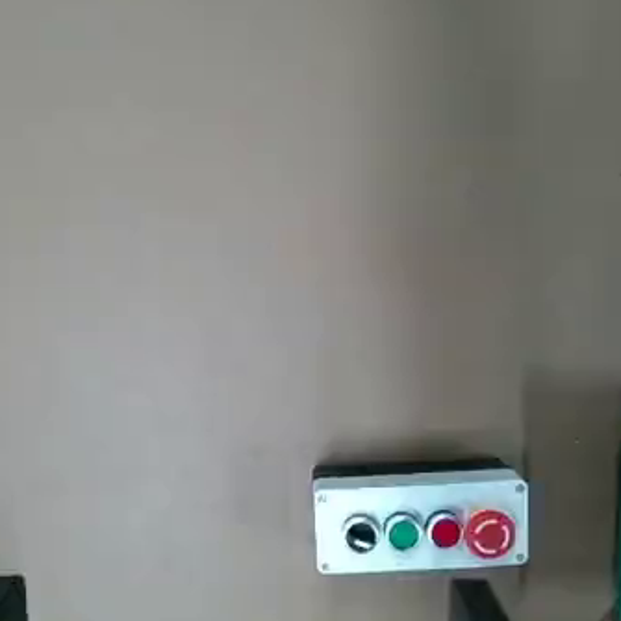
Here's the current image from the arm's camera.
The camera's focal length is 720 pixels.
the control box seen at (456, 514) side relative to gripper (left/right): Right
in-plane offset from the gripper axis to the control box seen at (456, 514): 14 centimeters right, 13 centimeters down
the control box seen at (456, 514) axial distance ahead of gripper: 40 centimeters
